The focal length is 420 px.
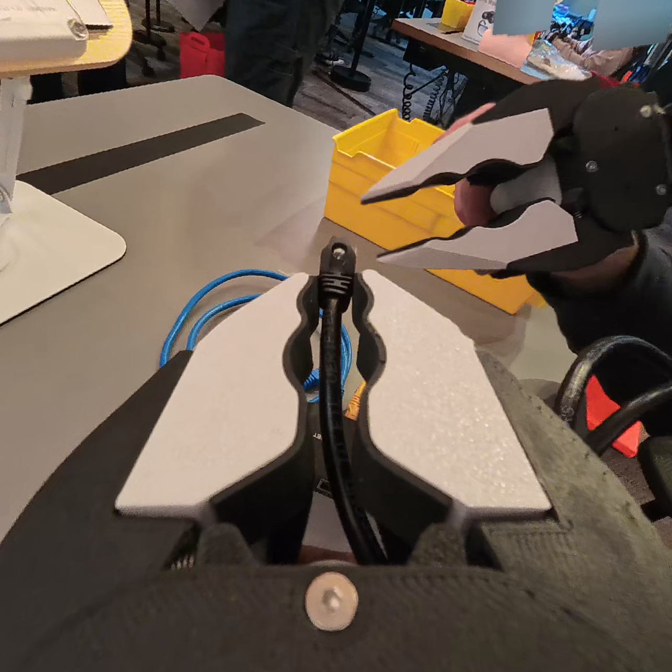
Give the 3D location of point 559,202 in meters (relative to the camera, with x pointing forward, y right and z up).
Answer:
(0.225, 0.121, 0.075)

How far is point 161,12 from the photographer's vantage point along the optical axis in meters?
3.38

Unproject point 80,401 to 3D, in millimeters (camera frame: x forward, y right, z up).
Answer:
(285, -173, -42)

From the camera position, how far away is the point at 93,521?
0.06 meters

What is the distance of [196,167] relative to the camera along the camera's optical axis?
1.758 ft

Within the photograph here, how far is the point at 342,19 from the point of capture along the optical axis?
433.0cm

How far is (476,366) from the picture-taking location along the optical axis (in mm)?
90

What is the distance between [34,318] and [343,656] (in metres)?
0.36

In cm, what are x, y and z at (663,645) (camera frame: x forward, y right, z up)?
(5.1, 3.8, -3.5)

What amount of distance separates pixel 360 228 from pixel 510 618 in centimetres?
49.9

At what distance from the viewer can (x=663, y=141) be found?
209 mm

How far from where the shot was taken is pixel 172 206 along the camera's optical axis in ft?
1.52

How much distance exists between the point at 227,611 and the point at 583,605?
0.04 metres

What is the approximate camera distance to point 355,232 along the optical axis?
52.5 cm

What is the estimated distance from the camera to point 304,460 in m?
0.08
